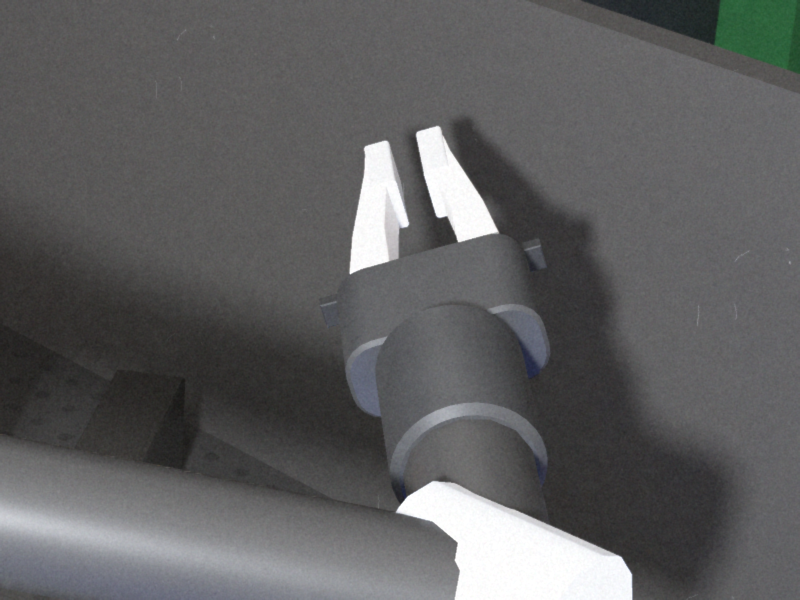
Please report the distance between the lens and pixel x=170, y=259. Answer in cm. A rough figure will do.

Pixel x=170, y=259 sits about 124 centimetres away.

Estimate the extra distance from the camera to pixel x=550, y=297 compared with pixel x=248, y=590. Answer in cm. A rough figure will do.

37 centimetres, approximately.

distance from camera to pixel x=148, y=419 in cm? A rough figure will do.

It's 115 centimetres away.

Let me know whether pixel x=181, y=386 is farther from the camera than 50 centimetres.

Yes.

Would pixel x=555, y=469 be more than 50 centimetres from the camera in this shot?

Yes.

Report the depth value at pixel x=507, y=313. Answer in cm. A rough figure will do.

The camera is 84 centimetres from pixel x=507, y=313.

